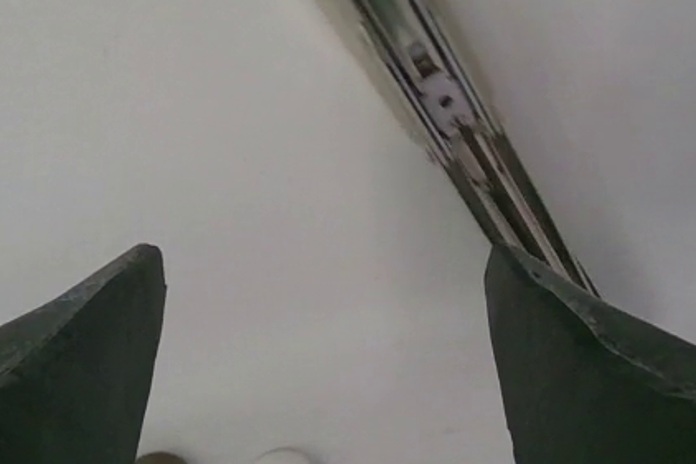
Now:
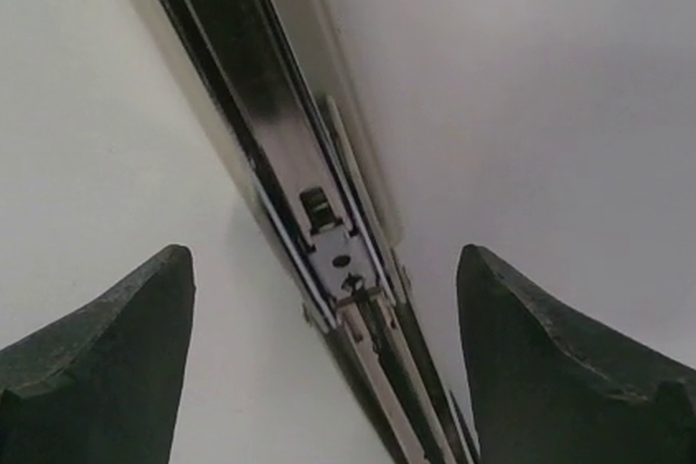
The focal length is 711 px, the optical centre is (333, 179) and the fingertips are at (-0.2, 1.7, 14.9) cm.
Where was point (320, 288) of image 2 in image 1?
[435, 126]
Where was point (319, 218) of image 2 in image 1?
[425, 68]
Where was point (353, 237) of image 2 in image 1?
[451, 81]
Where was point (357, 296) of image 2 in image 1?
[464, 132]
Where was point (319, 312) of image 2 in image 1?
[438, 147]
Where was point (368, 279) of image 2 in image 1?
[469, 116]
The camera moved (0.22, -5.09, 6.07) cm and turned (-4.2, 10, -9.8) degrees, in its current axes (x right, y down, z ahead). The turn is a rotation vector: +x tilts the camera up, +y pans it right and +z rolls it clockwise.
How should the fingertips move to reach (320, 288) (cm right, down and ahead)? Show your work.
In image 1: (435, 126)
Lens distortion: small
With the camera's turn undone = (435, 126) rotated by (4.2, -10, 9.8) degrees = (323, 82)
Parallax in y = 82 − 288 = -206 px
Pixels from centre = 82 − 179 = -97 px
Depth = (focal length × move down − pixels from centre × move ahead) / parallax = (711 × (-5.09) − (-97) × 6.07) / (-206) = (-3618.99 − (-588.79)) / (-206) = -3030.2 / (-206) = 14.7 cm
Right of the camera = (x − centre x) × depth / focal length = (320 − 333) × 14.7 / 711 = -0.3 cm
Down from the camera = (y − centre y) × depth / focal length = (288 − 179) × 14.7 / 711 = 2.3 cm
From the fingertips = (right, down, depth) − fingertips = (-0.3, 2.3, 14.7) − (-0.2, 1.7, 14.9) = (-0.1, 0.6, -0.2) cm
Between the fingers? yes
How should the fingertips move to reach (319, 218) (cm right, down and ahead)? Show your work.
In image 1: (425, 68)
Lens distortion: small
With the camera's turn undone = (425, 68) rotated by (4.2, -10, 9.8) degrees = (323, 22)
Parallax in y = 22 − 218 = -196 px
Pixels from centre = 22 − 179 = -157 px
Depth = (focal length × move down − pixels from centre × move ahead) / parallax = (711 × (-5.09) − (-157) × 6.07) / (-196) = (-3618.99 − (-952.99)) / (-196) = -2666 / (-196) = 13.6 cm
Right of the camera = (x − centre x) × depth / focal length = (319 − 333) × 13.6 / 711 = -0.3 cm
Down from the camera = (y − centre y) × depth / focal length = (218 − 179) × 13.6 / 711 = 0.7 cm
From the fingertips = (right, down, depth) − fingertips = (-0.3, 0.7, 13.6) − (-0.2, 1.7, 14.9) = (-0.1, -1.0, -1.3) cm
Between the fingers? maybe
